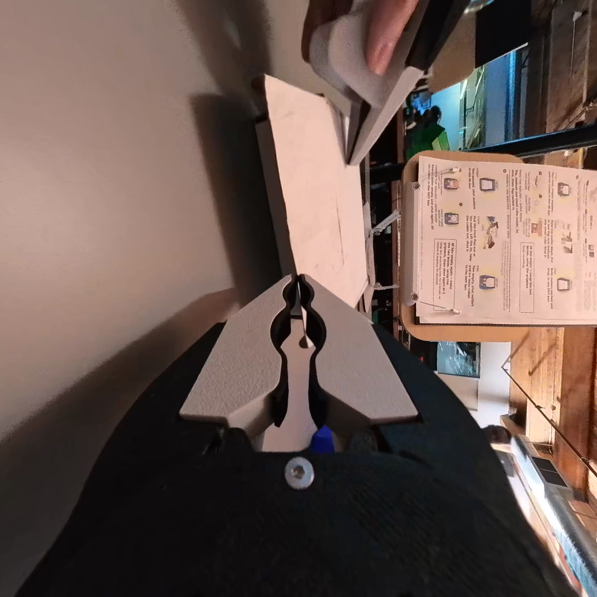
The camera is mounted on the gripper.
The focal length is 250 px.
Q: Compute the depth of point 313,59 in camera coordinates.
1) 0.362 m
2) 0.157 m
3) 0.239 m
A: 2
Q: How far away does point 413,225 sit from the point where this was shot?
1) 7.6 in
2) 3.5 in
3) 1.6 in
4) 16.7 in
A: 4
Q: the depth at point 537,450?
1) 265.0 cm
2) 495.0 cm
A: 2
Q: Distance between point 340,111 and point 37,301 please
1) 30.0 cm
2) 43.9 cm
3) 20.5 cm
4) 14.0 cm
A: 3
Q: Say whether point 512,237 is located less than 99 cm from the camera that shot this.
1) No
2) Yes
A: 2
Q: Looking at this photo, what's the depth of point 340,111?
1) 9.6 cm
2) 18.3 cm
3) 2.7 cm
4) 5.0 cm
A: 2
